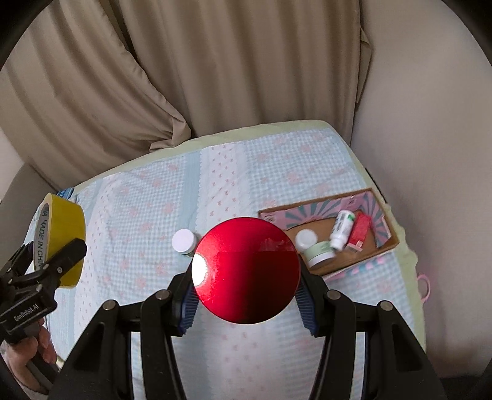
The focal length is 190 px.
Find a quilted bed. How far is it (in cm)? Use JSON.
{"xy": [234, 172], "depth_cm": 64.1}
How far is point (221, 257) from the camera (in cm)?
8.1
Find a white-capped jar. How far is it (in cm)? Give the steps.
Pixel: (184, 242)
Endpoints: (179, 253), (189, 229)
Size in pixels = sqrt((189 - 179)**2 + (253 - 229)**2) = 26 px
True size ~ 6.9 cm
Distance = focal length * true size / size in pixels = 190 * 6.9 / 26 = 50.4 cm
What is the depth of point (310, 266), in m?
0.387
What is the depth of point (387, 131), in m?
0.540
